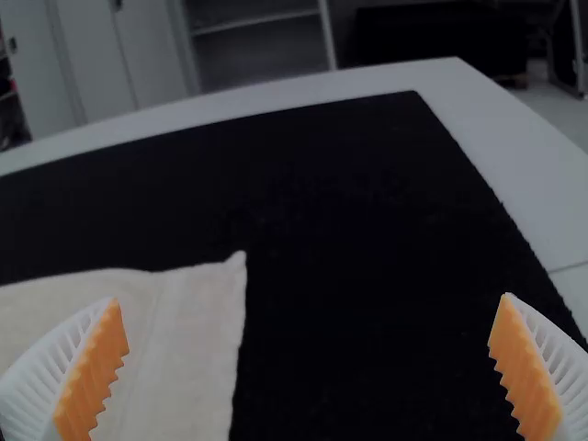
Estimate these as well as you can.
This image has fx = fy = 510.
Report the depth value at the surface at column 142, row 345.
A: 7.1 in B: 15.6 in C: 3.3 in
Answer: B: 15.6 in
I need to know if the surface at column 523, row 130 is closer than 20 in to the camera.
A: No B: Yes
Answer: A: No
i need the depth for the surface at column 105, row 228
A: 23.2 in B: 32.7 in
Answer: A: 23.2 in
Where along the depth axis is the surface at column 492, row 152, counting from the camera?
A: 48.5 in B: 24.6 in
Answer: B: 24.6 in
Between the surface at column 207, row 39 and the surface at column 220, row 169, how far is it?
A: 62.0 in B: 129.5 in
Answer: B: 129.5 in
How much depth separates the surface at column 220, row 169 from the surface at column 207, row 39?
A: 48.7 in B: 115.2 in C: 74.9 in
Answer: B: 115.2 in
Estimate depth: the surface at column 177, row 46.
A: 263.9 in B: 125.3 in C: 382.9 in D: 181.8 in
Answer: B: 125.3 in
